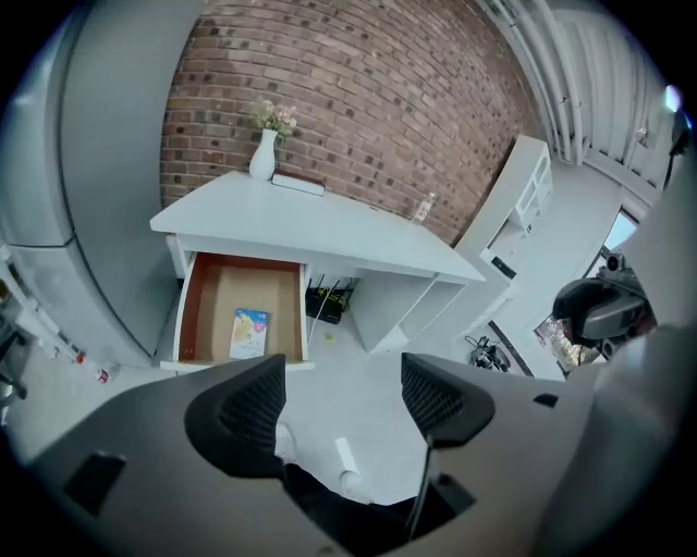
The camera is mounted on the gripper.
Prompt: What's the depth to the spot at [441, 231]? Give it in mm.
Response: around 1394 millimetres

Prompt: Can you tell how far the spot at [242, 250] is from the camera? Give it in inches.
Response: around 12.1 inches

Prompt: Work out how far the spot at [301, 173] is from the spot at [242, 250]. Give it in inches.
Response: around 26.4 inches

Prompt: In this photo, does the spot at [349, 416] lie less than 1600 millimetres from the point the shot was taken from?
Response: yep

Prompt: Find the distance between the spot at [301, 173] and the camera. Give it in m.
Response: around 0.763 metres

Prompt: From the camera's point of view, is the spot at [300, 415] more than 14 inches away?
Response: yep

